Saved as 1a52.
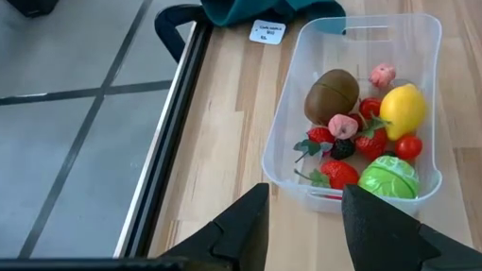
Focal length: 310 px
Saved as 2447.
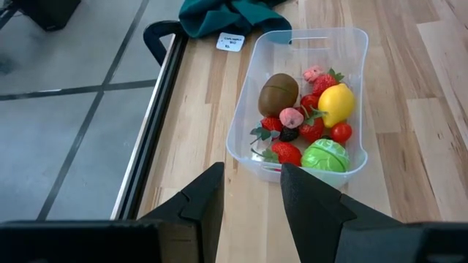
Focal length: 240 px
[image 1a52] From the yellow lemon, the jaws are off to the left as seen in the photo.
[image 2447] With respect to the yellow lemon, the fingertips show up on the left side of the frame.
